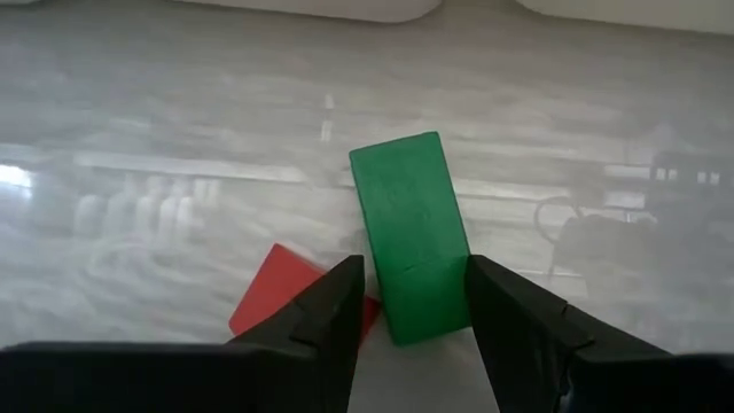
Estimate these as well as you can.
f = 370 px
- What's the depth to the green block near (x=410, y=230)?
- 10.7 cm.
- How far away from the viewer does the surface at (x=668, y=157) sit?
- 12.6 cm.
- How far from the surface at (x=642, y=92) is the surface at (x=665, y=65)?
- 1.4 cm.
